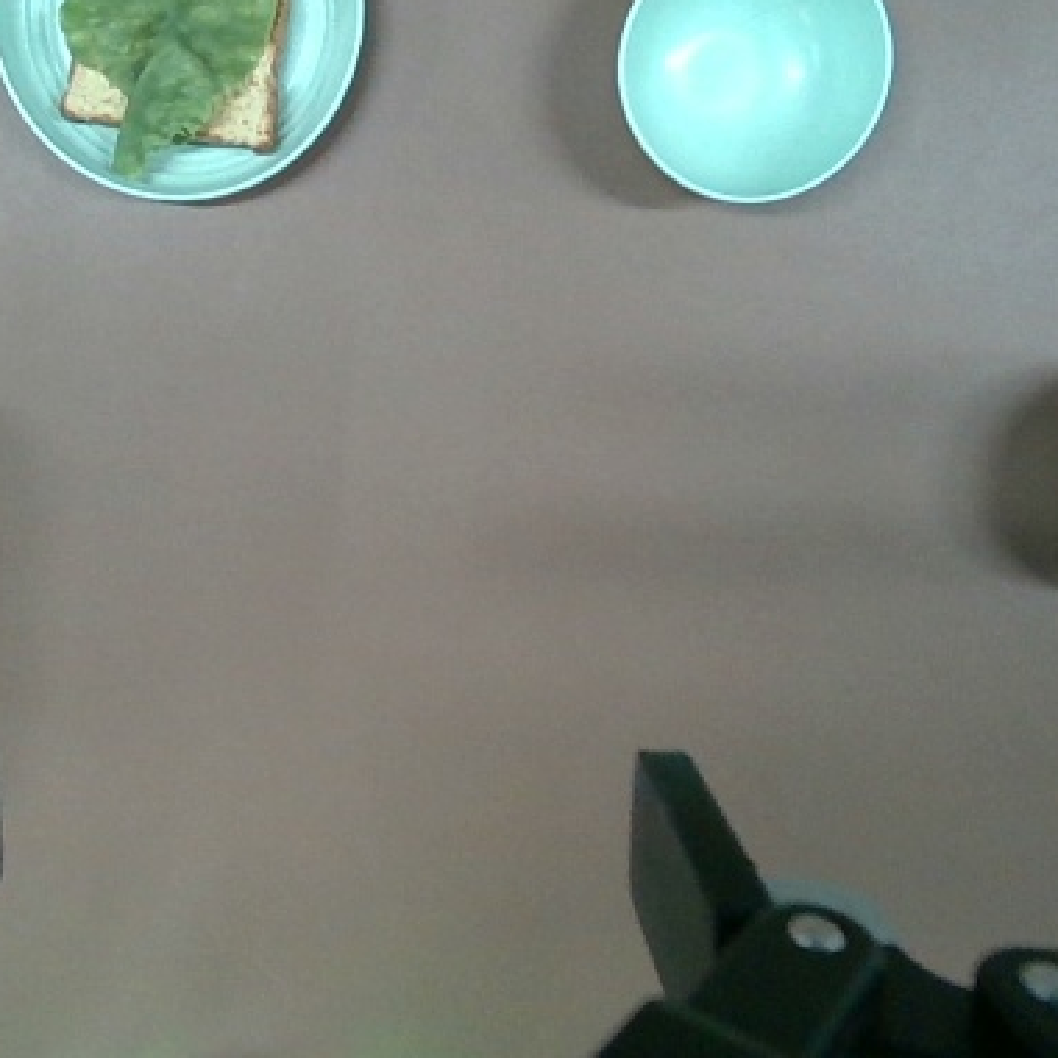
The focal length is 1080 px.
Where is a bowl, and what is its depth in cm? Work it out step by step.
Pixel: (755, 54)
Edge pixels: (619, 62), (892, 62)
Size in pixels = 892 − 619 = 273 px
Physical size ≈ 13.4 cm
Distance = focal length × physical size ÷ size in pixels = 1080 × 13.4 ÷ 273 = 53.0 cm
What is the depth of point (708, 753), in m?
0.645
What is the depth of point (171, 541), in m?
0.636
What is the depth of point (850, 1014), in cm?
9.4
